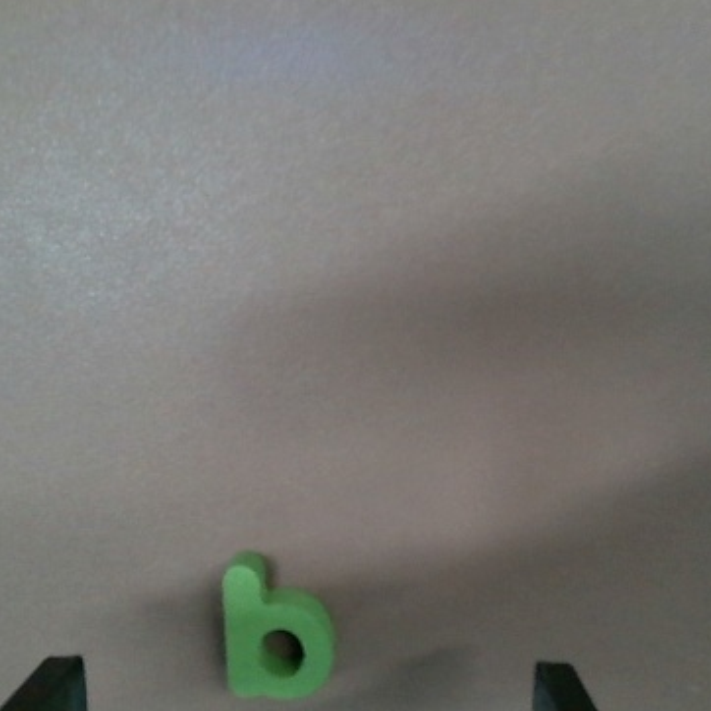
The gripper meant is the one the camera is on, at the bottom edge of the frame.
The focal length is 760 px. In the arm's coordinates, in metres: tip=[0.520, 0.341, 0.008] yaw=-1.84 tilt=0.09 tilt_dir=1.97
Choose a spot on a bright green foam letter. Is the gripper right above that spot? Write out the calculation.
Bright green foam letter: pixel (258, 613)
Where the gripper would land: (320, 661)
Offset right in the image ≈ -0.013 m
Offset up in the image ≈ 0.011 m
Image right, in the arm's axes = (cos(yaw), sin(yaw)) = (cos(-1.84), sin(-1.84)) = (-0.266, -0.964)
Image up, in the arm's axes = (-sin(yaw), cos(yaw)) = (0.964, -0.266)
Move = offset right * image right + offset up * image up = -0.013 * (-0.266, -0.964) + 0.011 * (0.964, -0.266) = (0.014, 0.010) m
Target = tip + move = (0.520, 0.341) + (0.014, 0.010) = (0.534, 0.351) m
Distance to move = sqrt(0.014^2 + 0.010^2) = 0.017 m
Lined up (within 0.02 m)? 0.017 < 0.02, so yes
